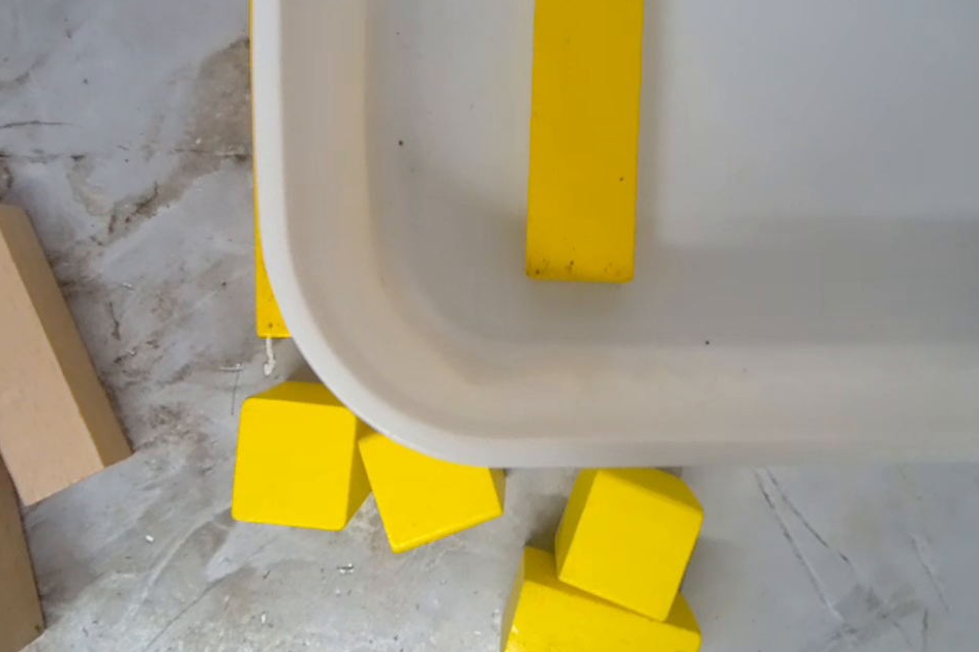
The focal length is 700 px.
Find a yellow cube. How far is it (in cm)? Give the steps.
Pixel: (631, 541)
Edges: (567, 511), (691, 557)
Size in pixels = √((691 − 567)² + (557 − 511)²) = 132 px
Actual size ≈ 3.3 cm
Depth = focal length × actual size / size in pixels = 700 × 3.3 / 132 = 17.5 cm
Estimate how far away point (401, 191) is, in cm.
20.1
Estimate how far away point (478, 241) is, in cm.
20.1
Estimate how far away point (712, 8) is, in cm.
20.1
